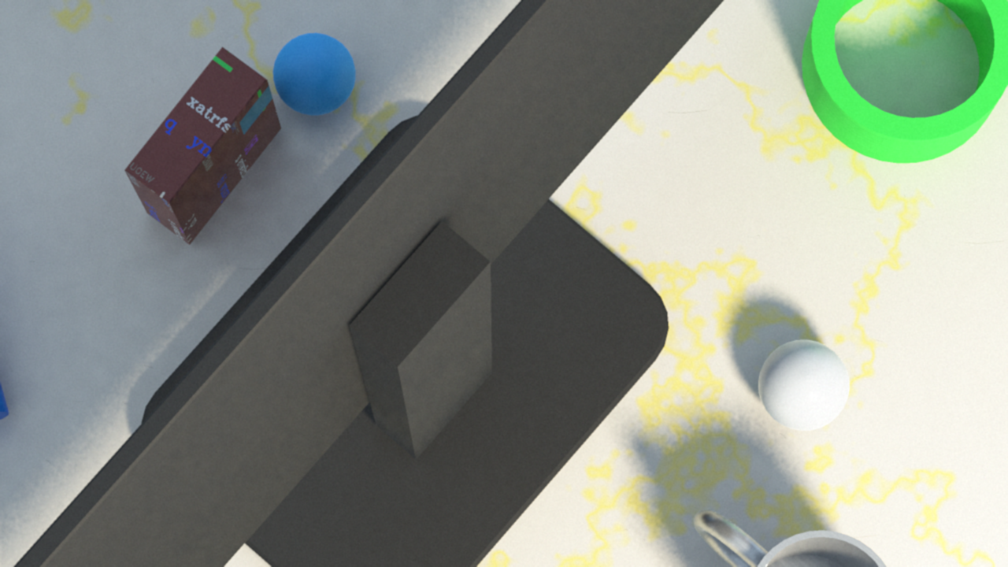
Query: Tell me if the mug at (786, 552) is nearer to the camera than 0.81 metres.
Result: no
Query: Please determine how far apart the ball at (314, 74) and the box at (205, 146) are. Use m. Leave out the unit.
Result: 0.09
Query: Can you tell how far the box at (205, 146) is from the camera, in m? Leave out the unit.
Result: 1.41
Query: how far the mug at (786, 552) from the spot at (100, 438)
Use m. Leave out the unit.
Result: 0.33
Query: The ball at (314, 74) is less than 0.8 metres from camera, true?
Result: no
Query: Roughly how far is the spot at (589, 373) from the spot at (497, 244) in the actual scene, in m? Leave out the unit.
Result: 0.11
